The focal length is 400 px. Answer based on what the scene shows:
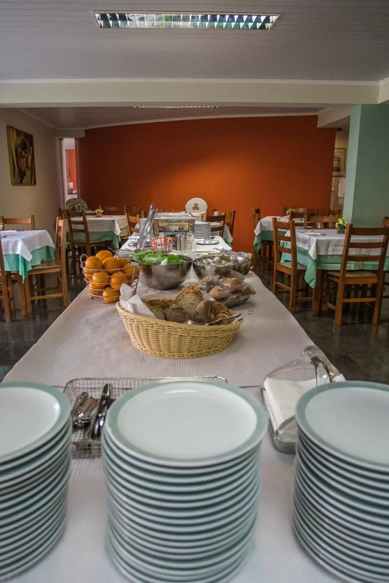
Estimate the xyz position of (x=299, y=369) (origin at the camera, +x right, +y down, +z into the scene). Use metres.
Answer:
(0.24, 0.18, 0.91)

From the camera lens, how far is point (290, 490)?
63 centimetres

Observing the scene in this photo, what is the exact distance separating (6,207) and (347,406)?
20.8 feet

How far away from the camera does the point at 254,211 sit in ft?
22.0

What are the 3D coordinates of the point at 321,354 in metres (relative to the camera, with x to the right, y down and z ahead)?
(0.26, 0.13, 0.84)

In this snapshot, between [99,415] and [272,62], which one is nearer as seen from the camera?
[99,415]

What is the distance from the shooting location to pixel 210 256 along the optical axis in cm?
184

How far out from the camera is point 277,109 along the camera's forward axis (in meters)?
7.61

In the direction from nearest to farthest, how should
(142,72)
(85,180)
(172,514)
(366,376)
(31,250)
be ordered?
(172,514)
(366,376)
(31,250)
(142,72)
(85,180)

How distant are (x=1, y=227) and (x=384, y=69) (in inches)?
188

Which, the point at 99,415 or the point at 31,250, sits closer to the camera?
the point at 99,415

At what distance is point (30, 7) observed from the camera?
2.94 metres

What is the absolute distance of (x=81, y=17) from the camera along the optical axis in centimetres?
313

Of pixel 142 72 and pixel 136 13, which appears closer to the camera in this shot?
pixel 136 13

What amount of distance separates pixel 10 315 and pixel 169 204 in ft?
17.9

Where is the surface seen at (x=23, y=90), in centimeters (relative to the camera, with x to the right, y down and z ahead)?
(-214, -251, 491)

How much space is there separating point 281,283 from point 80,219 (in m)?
3.04

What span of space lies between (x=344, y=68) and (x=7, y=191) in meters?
4.84

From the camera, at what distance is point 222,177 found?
827 centimetres

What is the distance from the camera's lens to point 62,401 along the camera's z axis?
555 mm

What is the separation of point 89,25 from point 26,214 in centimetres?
414

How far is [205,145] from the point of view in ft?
26.9

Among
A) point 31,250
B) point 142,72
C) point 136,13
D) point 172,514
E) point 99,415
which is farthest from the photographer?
point 142,72
